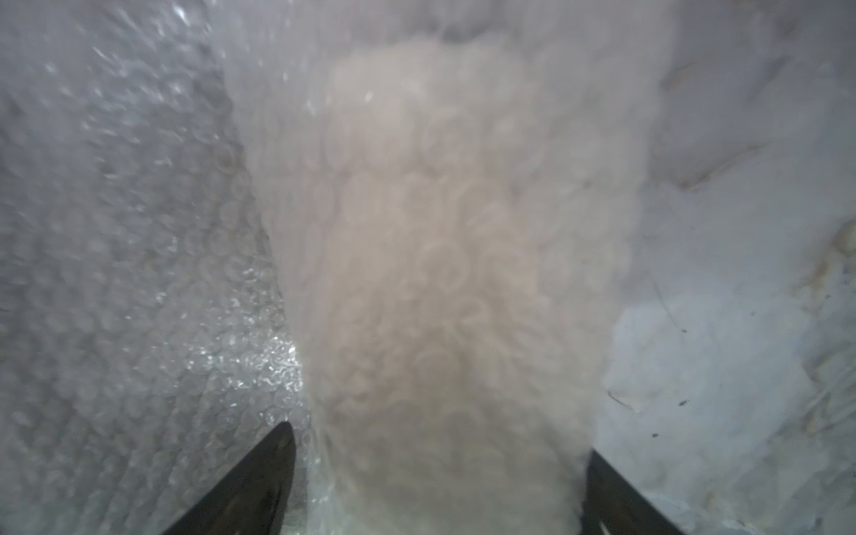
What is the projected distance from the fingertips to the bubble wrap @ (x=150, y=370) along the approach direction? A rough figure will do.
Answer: around 3 cm
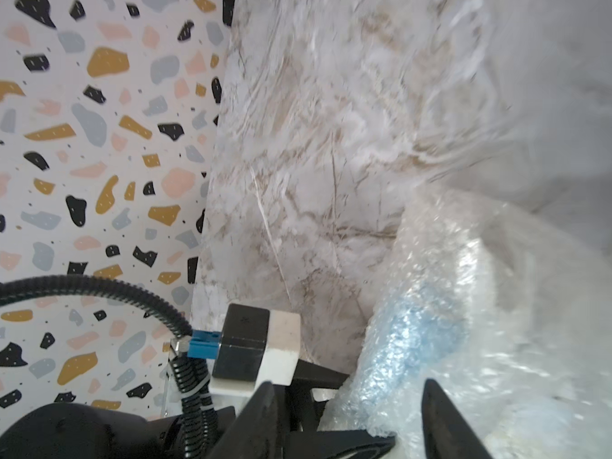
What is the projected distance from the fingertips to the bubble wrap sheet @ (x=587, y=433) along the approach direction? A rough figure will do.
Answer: around 4 cm
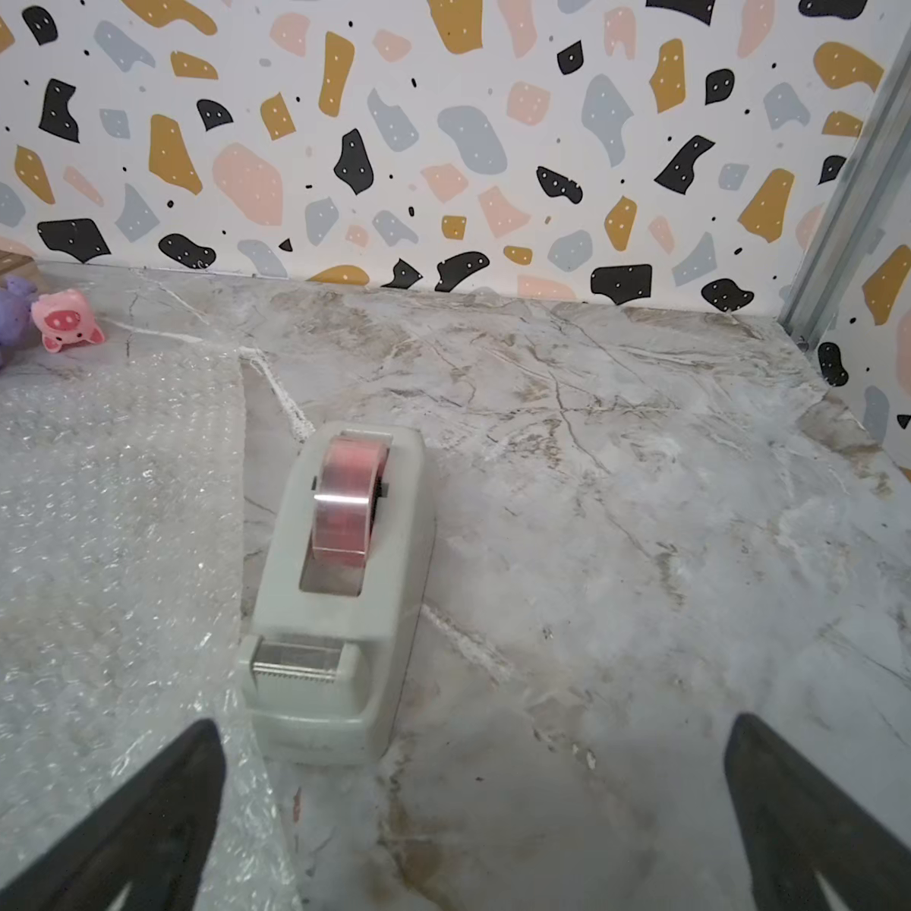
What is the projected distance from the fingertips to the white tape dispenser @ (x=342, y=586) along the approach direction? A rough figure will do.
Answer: around 8 cm
